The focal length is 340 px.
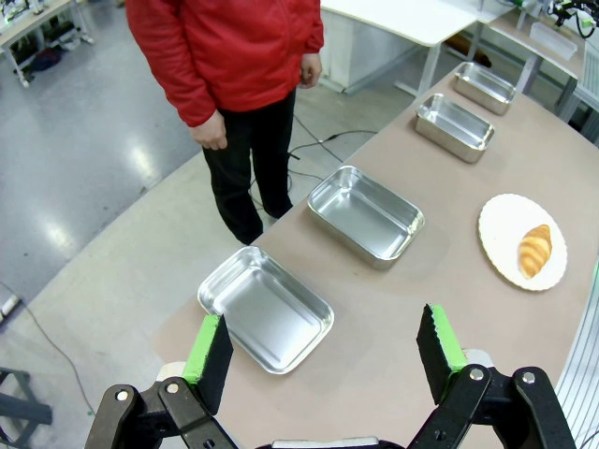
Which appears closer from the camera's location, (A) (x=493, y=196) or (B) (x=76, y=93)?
(A) (x=493, y=196)

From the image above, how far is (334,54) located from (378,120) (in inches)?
21.26

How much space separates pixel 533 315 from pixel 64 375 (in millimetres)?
1790

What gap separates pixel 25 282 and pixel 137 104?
149.5 centimetres

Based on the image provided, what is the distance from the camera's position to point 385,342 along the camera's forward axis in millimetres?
495

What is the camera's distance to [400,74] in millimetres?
2413

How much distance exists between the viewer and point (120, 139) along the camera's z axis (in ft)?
6.655

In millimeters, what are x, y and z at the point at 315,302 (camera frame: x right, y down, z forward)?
(23, 106, 488)

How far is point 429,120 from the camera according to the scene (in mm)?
697

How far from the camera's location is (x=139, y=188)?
1800 millimetres

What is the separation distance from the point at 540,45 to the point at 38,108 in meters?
3.800

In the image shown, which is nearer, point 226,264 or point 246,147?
point 226,264

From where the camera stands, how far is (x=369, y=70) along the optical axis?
88.95 inches

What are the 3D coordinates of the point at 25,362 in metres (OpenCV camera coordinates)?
(-1.411, 0.684, 1.238)

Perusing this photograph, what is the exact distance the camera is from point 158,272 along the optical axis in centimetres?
153.4

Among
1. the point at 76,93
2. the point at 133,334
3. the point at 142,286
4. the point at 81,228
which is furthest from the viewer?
the point at 76,93

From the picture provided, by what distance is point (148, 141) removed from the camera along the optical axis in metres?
2.005

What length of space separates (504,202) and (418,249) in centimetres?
24.0

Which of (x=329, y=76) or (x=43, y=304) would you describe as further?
(x=329, y=76)

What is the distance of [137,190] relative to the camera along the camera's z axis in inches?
70.68

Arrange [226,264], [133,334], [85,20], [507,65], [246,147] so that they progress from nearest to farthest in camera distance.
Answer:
[226,264] < [246,147] < [133,334] < [507,65] < [85,20]

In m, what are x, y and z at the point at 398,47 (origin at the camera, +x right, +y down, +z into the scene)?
(0.777, -1.440, 2.343)

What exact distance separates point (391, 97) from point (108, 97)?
220.7 centimetres
